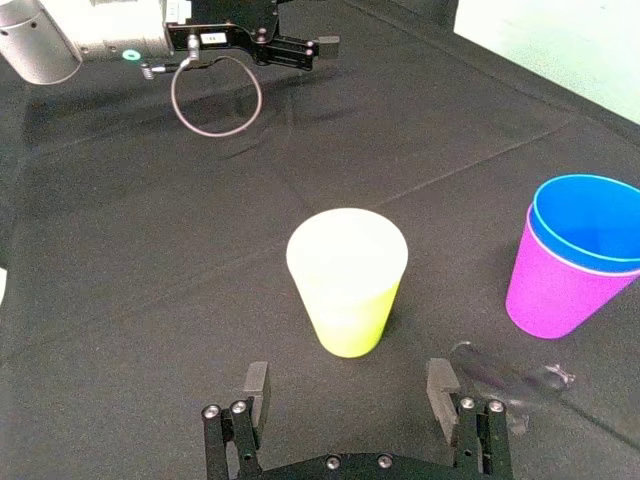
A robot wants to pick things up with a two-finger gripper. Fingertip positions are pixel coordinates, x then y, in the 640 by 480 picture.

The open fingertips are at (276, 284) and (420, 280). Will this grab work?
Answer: Yes

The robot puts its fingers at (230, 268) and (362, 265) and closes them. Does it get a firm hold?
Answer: No

